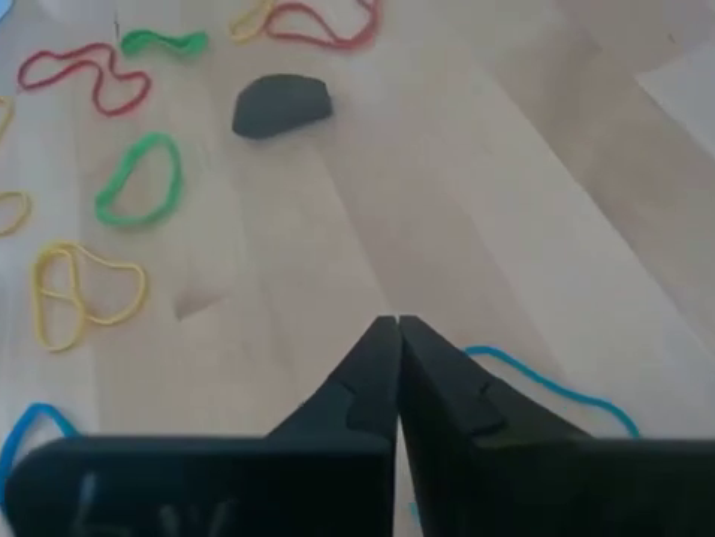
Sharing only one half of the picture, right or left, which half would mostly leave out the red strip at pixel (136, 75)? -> right
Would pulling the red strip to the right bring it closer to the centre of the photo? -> yes
